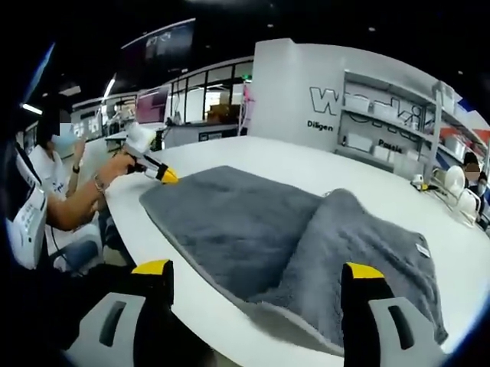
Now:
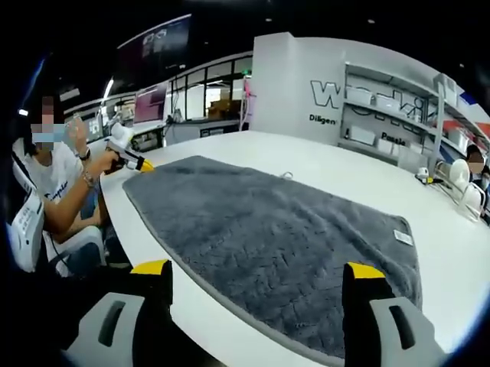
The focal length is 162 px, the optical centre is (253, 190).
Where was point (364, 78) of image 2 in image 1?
[362, 85]
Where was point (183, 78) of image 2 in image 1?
[184, 80]
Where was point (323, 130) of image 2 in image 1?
[320, 136]
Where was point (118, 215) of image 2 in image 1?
[121, 214]
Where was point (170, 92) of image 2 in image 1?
[170, 94]
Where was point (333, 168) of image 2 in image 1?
[329, 175]
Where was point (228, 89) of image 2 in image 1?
[228, 93]
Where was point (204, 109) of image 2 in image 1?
[203, 113]
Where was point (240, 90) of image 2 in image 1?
[239, 95]
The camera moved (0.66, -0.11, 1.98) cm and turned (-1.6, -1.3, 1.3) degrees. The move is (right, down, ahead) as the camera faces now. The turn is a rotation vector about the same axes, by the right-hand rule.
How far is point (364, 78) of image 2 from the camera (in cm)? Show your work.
In image 1: (362, 85)
Lens distortion: too large to triangulate
Depth ≈ 171.5 cm
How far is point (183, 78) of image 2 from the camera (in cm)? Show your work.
In image 1: (184, 80)
Lens distortion: too large to triangulate
Depth ≈ 422.2 cm
